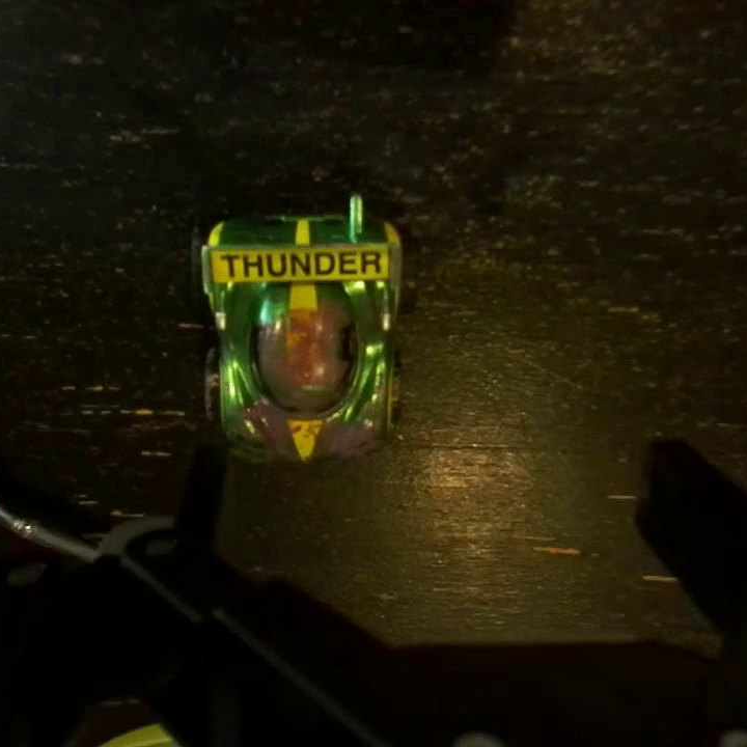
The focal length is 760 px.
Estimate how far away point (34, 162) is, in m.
0.236
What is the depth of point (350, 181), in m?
0.235
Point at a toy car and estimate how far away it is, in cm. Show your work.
Location: (299, 271)
Edges: (295, 216), (313, 458)
Size in pixels = sqrt((313 - 295)^2 + (458 - 216)^2) = 243 px
Actual size: about 7.0 cm
Distance from the camera = focal length * actual size / size in pixels = 760 * 7.0 / 243 = 21.9 cm
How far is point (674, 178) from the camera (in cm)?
23.2
